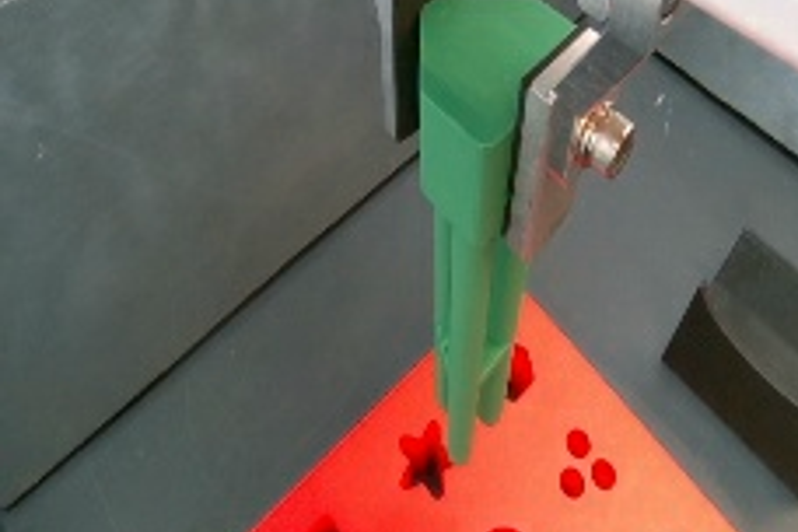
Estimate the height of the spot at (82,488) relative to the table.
It's 0.0 cm up.

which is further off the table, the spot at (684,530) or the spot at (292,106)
It's the spot at (292,106).

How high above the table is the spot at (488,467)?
Its height is 4.9 cm.

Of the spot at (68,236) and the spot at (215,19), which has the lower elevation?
It's the spot at (68,236).

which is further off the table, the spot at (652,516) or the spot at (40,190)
The spot at (40,190) is higher.

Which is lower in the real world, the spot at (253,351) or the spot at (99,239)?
The spot at (253,351) is lower.

